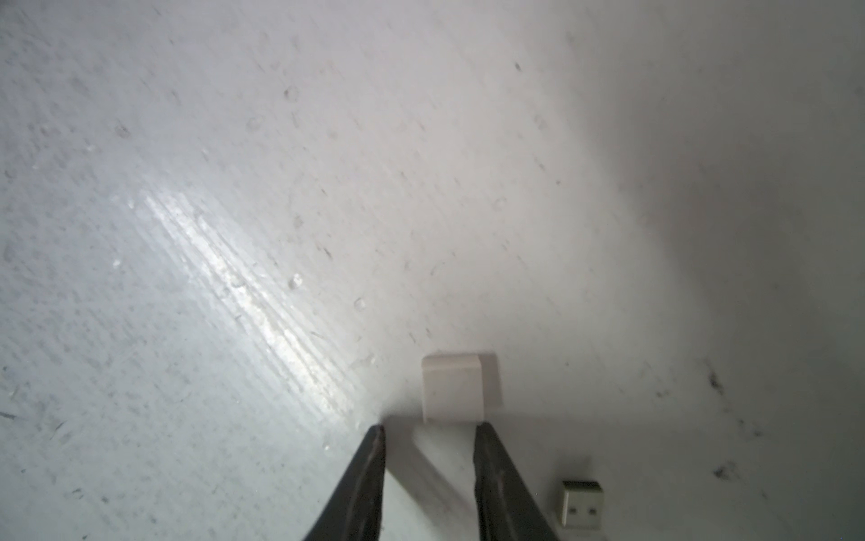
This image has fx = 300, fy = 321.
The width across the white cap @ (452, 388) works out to 1.8 cm.
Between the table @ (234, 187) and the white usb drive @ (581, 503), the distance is 13.5 cm.
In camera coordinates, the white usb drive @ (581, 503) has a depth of 9.4 cm.
